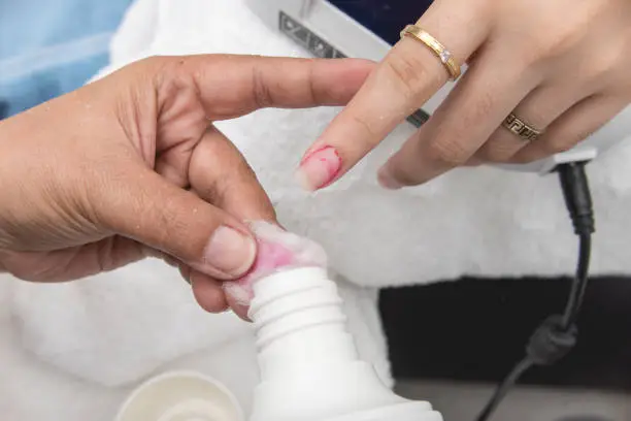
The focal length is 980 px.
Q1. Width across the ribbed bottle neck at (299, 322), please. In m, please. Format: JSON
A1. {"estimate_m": 0.027}

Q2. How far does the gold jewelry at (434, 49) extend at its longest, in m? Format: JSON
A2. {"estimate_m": 0.020}

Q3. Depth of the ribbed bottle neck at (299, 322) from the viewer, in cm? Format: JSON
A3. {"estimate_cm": 25.6}

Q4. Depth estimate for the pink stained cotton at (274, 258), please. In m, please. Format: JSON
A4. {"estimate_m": 0.283}

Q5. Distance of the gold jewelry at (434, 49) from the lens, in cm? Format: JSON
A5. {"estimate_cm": 28.4}

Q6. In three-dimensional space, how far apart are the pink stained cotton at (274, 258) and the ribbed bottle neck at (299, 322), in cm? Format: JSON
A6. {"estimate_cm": 3.3}

